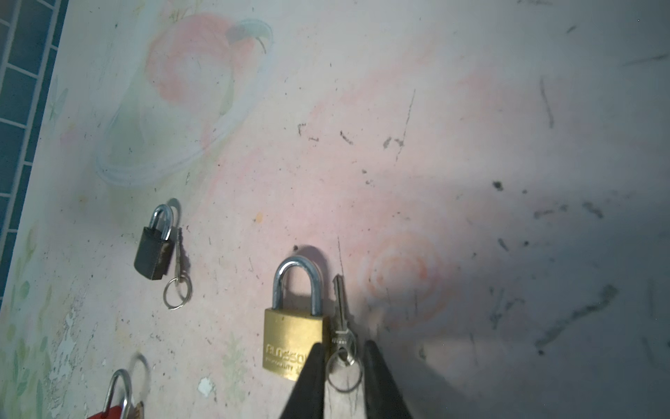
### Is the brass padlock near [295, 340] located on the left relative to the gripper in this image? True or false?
True

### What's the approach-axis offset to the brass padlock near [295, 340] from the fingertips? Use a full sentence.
The remaining forward travel before the fingers are even with the brass padlock near [295, 340] is 0.5 inches.

